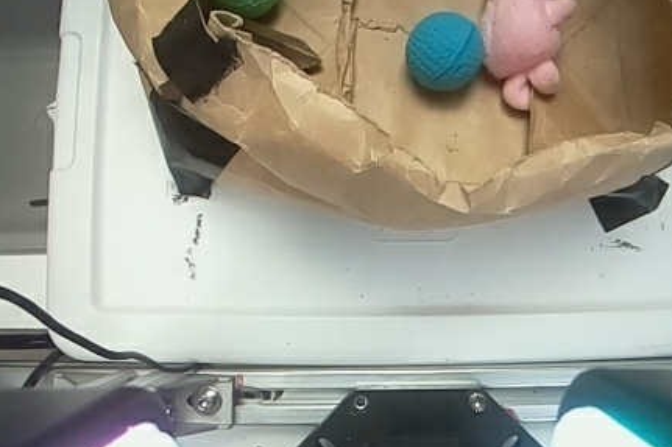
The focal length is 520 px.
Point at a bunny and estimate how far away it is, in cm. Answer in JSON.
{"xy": [526, 13], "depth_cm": 25.3}
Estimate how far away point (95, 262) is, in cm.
28.3
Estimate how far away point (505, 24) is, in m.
0.257
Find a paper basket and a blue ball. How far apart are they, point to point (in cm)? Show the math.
Paper basket: at (387, 161), depth ≈ 15.6 cm
Blue ball: at (445, 50), depth ≈ 25.4 cm
Offset across the image ≈ 7.9 cm
Depth offset = 25.4 - 15.6 = 9.8 cm
Total distance = √(offset across the image² + depth offset²) = √(7.9² + 9.8²) = 12.6 cm
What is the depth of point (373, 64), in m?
0.288
